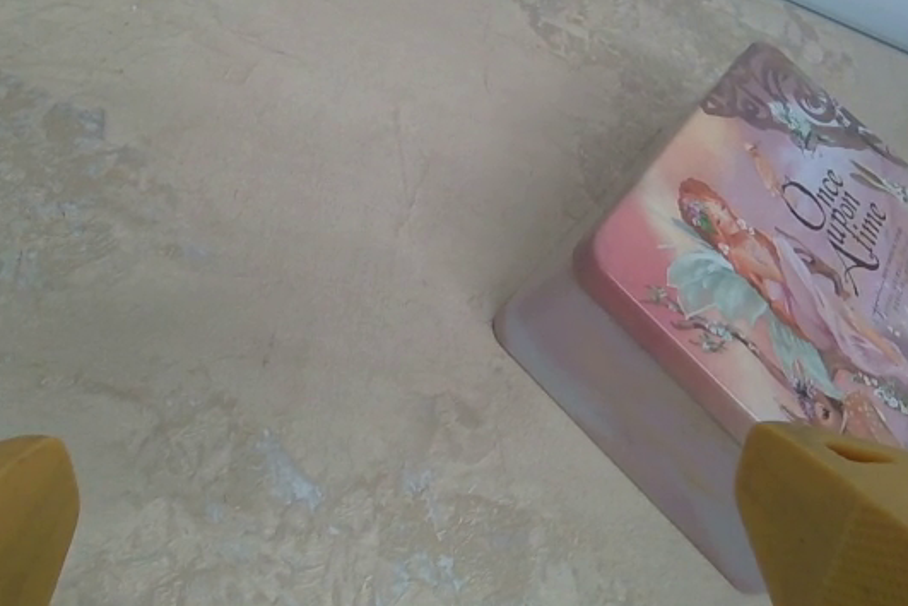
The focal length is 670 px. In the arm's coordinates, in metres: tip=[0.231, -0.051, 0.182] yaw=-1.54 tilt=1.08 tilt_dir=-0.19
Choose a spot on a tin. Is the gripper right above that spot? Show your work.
Tin: pixel (785, 305)
Where the gripper would land: (207, 570)
Error right in the image ≈ 0.213 m
Error up in the image ≈ 0.101 m
Image right, in the arm's axes = (cos(yaw), sin(yaw)) = (cos(-1.54), sin(-1.54)) = (0.031, -1.000)
Image up, in the arm's axes = (-sin(yaw), cos(yaw)) = (1.000, 0.031)
Move = error right * image right + error up * image up = 0.213 * (0.031, -1.000) + 0.101 * (1.000, 0.031) = (0.108, -0.210) m
Goal = tip + move = (0.231, -0.051) + (0.108, -0.210) = (0.339, -0.261) m
Length of the move = sqrt(0.108^2 + (-0.210)^2) = 0.236 m
Lined up (within 0.02 m)? 0.236 >= 0.02, so no
